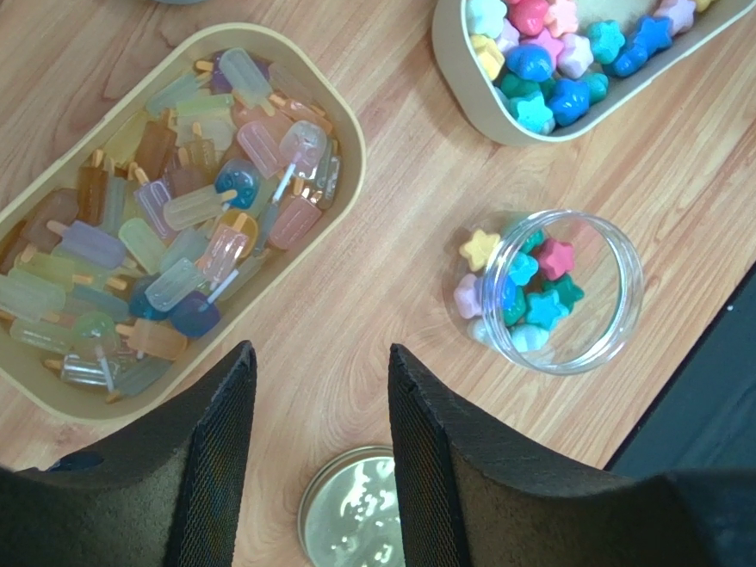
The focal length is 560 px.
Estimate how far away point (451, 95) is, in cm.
31.1
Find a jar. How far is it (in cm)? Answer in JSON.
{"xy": [555, 323], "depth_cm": 31.8}
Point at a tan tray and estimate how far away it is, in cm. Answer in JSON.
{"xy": [77, 404], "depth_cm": 25.5}
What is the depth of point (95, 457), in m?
0.075
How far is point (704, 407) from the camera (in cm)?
38.2
